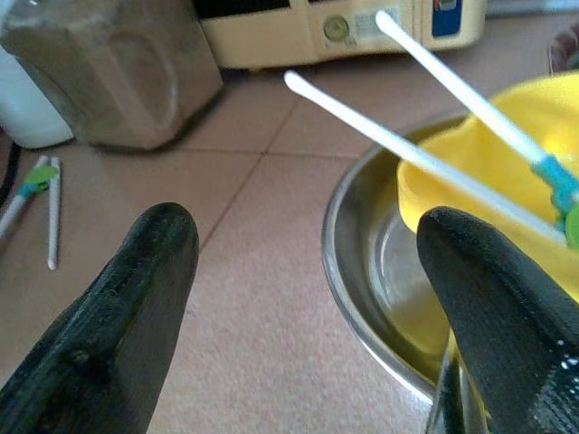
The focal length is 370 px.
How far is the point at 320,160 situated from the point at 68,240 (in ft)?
0.607

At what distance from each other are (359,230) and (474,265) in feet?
0.314

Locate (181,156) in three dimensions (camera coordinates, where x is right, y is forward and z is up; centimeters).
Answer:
(-8.8, 29.1, 5.0)

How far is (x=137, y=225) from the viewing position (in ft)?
0.286

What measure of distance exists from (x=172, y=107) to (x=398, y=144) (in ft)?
0.689

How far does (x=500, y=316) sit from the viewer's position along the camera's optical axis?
0.068m

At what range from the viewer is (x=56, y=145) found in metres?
0.355

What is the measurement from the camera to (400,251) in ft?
0.555

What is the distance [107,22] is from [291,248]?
18.6 cm

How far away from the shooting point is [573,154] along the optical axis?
0.162 m

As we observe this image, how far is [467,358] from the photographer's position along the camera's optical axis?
3.16 inches

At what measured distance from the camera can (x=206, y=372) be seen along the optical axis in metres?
0.164

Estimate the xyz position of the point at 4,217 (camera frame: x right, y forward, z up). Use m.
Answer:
(-0.222, 0.279, 0.002)

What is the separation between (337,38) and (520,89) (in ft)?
0.530

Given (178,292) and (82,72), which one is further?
(82,72)

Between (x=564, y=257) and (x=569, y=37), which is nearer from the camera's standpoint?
(x=564, y=257)

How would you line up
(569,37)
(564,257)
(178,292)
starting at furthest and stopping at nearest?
(569,37), (564,257), (178,292)

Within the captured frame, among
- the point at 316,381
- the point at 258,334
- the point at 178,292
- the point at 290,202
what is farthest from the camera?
the point at 290,202

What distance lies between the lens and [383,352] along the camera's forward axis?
0.390 ft

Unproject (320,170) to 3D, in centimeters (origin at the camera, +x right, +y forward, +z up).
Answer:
(1.9, 23.9, 3.2)

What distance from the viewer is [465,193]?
0.125m

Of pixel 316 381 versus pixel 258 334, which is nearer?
pixel 316 381

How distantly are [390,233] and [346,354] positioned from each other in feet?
0.200
